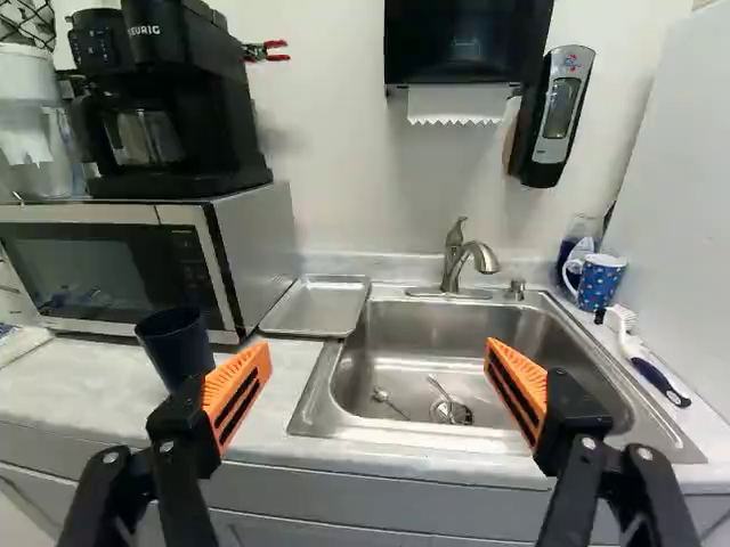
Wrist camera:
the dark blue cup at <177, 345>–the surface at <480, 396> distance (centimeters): 71.5
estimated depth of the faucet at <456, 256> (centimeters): 73.2
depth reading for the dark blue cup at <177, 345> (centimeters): 39.7
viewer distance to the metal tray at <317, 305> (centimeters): 77.6
